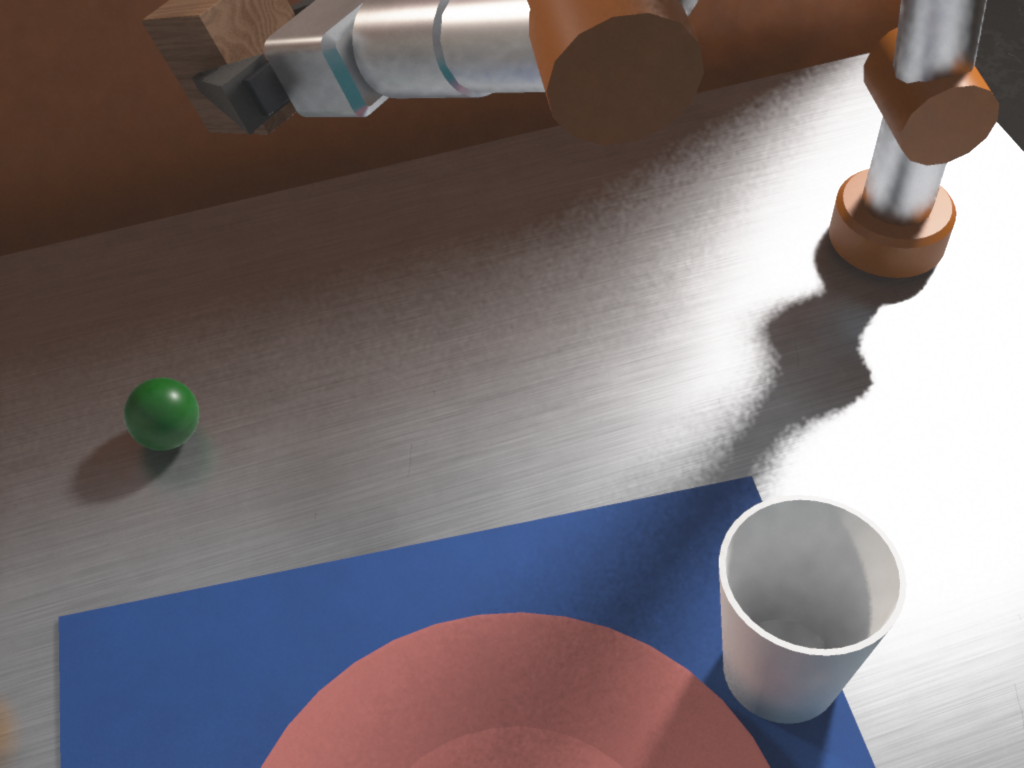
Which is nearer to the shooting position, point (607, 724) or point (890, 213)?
point (607, 724)

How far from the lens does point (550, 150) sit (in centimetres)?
94.1

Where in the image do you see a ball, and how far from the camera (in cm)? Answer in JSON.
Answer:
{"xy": [161, 414], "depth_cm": 74.6}

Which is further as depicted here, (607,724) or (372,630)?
(372,630)

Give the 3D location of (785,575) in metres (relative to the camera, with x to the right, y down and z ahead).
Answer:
(0.140, 0.098, 0.667)

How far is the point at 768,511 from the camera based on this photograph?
0.63 metres

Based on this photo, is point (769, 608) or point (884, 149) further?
point (884, 149)

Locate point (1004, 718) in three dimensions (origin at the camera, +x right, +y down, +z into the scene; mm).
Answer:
(250, 170, 662)

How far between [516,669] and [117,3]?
482 mm

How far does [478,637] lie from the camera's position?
67.2 cm

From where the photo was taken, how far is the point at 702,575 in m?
0.71

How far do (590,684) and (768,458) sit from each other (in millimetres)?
187

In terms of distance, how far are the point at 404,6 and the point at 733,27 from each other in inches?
20.11

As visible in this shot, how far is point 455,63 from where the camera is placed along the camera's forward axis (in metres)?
0.53

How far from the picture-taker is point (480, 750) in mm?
648

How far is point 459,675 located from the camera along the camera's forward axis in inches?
26.17

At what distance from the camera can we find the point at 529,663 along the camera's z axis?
66.7 centimetres

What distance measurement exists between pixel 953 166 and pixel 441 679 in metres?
0.53
